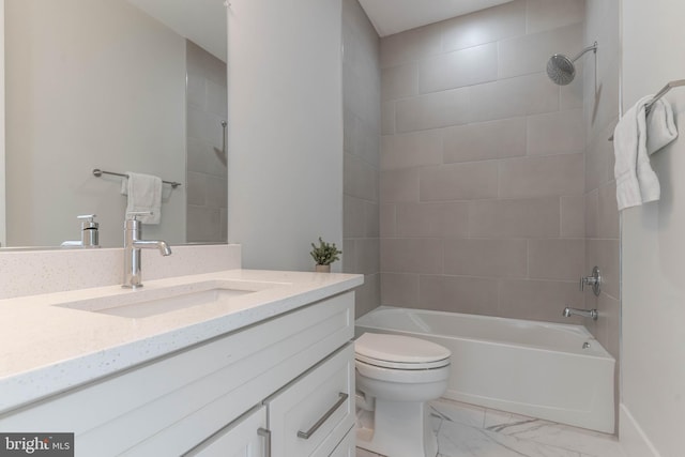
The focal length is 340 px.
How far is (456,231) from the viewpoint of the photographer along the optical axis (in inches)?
105

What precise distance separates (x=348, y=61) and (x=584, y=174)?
5.79 ft

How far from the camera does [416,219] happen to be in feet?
9.20

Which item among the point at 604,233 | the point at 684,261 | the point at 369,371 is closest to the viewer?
the point at 684,261

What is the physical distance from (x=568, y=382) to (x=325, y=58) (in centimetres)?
232

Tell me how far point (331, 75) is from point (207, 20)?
0.94 m

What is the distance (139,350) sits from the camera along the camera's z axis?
462 mm

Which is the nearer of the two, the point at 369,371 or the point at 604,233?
the point at 369,371

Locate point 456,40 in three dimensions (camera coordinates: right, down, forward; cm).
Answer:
(89, -147, 266)

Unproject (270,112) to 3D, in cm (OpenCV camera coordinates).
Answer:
(-36, -57, 169)

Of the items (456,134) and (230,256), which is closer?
(230,256)

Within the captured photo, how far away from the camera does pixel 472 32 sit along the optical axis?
8.54 ft

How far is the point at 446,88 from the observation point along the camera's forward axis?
2688 millimetres

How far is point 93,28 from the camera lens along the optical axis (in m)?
0.99

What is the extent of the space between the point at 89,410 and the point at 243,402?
0.94ft

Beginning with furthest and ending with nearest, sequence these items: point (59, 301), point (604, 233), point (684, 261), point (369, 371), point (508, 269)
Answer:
point (508, 269)
point (604, 233)
point (369, 371)
point (684, 261)
point (59, 301)

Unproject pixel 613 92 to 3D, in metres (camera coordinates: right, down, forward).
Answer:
(1.39, -0.70, 1.74)

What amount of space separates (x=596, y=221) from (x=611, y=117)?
60cm

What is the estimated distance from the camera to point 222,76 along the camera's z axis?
1441 millimetres

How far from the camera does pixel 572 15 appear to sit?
7.55ft

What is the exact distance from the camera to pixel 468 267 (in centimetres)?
262

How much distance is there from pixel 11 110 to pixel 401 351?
1576 millimetres

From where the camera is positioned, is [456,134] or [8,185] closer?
[8,185]
